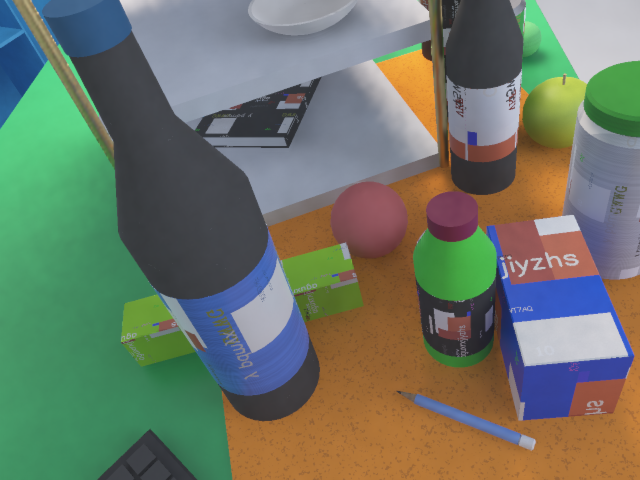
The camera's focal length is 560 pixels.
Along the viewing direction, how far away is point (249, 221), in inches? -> 11.8 inches.
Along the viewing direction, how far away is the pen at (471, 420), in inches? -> 14.8 inches.
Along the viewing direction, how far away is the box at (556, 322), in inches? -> 13.4 inches.
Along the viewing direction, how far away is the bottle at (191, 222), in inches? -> 10.9 inches.
